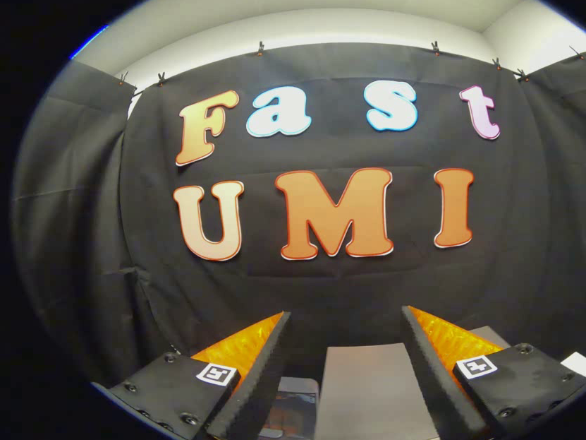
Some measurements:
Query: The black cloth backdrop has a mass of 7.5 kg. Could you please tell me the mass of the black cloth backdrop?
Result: The black cloth backdrop has a mass of 7.5 kg.
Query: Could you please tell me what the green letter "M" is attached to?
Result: The "M" is orange-brown, on black cloth.
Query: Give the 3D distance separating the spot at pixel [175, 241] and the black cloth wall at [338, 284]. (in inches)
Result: Around 27.6 in
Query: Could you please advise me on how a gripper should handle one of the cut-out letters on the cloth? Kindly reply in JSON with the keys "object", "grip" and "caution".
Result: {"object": "cut-out letter", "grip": "pinch gently by an edge", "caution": "peel it away slowly so that neither the letter nor the cloth is damaged"}
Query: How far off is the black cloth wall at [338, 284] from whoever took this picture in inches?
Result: Around 30.3 in
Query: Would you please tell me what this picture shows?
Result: A wide-angle view past two gripper fingers shows a black cloth backdrop with colourful letters spelling "Fast UMI", with a grey box-like object below.
